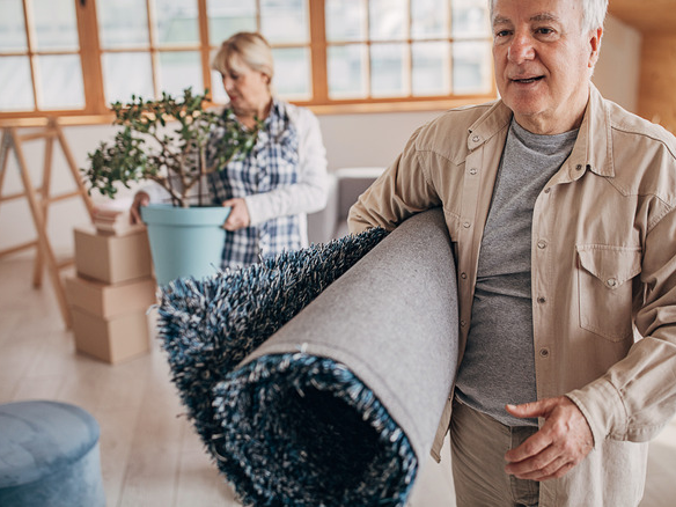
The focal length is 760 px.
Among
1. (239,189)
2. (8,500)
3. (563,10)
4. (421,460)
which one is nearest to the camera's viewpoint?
(421,460)

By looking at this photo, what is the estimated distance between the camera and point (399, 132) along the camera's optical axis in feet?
18.6

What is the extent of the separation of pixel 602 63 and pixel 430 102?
1.25m

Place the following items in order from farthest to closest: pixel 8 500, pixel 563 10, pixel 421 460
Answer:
pixel 8 500 > pixel 563 10 > pixel 421 460

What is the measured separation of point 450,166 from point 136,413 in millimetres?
2370

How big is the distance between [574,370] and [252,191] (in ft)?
5.60

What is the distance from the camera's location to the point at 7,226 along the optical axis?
5.44 meters

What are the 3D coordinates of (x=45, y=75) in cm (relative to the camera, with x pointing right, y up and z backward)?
(-209, 127, -551)

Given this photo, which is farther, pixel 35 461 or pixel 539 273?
pixel 35 461

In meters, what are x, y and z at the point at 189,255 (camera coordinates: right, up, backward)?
(-0.47, -0.01, -2.42)

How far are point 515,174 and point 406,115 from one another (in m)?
4.49

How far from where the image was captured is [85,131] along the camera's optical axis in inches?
212

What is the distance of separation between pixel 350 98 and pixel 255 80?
3.16m

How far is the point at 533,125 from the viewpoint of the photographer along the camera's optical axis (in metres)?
1.23

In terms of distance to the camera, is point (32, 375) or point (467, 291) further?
point (32, 375)

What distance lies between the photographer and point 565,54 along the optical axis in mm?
1123

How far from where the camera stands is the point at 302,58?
570cm

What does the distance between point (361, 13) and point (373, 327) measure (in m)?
5.21

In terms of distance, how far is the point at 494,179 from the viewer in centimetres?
126

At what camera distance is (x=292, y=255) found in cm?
101

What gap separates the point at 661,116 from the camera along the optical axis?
4982 millimetres

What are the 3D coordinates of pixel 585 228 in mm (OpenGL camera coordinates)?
(376, 38, -1158)

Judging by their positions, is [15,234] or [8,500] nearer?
[8,500]
